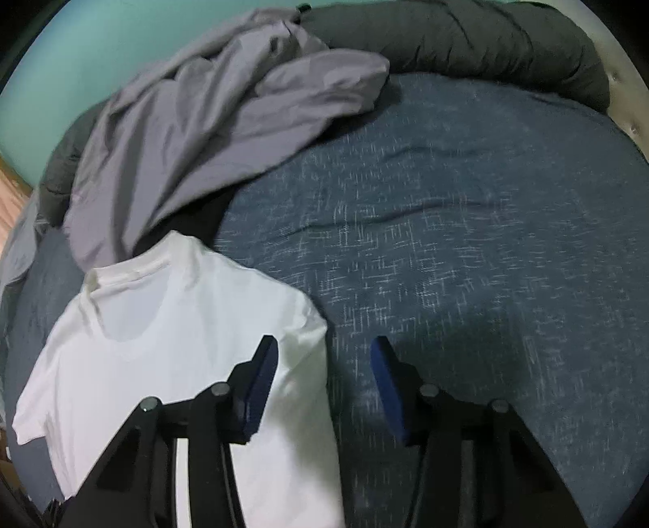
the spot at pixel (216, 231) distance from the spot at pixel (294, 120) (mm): 148
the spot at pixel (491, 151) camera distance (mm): 205
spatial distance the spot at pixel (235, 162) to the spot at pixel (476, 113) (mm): 325
